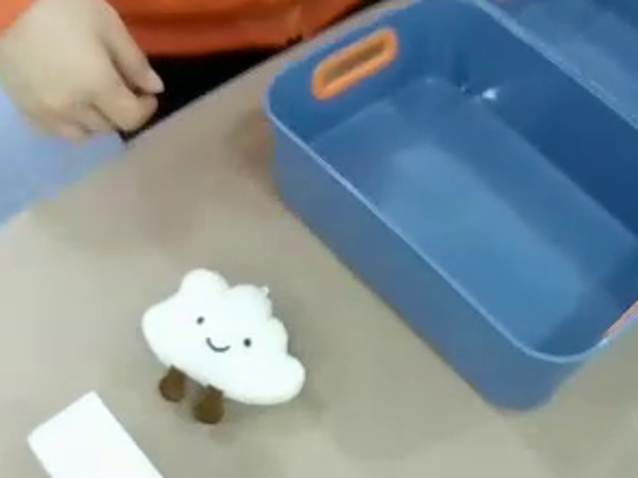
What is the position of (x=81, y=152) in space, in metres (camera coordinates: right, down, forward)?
(-0.512, -0.193, 1.633)

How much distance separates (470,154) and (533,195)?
5.9 centimetres

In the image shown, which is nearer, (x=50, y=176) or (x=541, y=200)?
(x=541, y=200)

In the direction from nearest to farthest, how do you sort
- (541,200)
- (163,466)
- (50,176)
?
1. (163,466)
2. (541,200)
3. (50,176)

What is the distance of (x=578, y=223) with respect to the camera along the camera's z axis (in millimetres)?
572

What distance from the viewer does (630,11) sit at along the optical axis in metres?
0.69

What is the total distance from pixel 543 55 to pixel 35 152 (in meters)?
1.33

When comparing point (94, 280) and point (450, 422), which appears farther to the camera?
point (94, 280)

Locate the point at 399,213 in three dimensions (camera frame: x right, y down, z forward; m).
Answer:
(0.058, -0.019, 0.570)

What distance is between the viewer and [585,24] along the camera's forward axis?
0.70m

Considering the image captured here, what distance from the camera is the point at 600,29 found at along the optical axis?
698 millimetres

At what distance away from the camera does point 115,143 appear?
164.3 centimetres

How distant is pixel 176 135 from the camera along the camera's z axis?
2.019 ft

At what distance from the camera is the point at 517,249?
558 mm

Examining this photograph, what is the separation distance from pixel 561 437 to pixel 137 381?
28.3 cm

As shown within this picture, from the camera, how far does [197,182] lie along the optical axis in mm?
590

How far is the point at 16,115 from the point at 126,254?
1.30 metres

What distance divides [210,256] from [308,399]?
12.8 centimetres

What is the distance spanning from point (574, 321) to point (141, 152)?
0.35 meters

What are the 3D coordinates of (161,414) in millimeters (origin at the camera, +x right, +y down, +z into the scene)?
(-104, 110, 490)

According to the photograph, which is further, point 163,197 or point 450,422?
point 163,197

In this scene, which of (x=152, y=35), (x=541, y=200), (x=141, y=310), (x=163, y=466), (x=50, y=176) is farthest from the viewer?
(x=50, y=176)

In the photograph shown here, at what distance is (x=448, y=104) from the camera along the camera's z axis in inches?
24.83
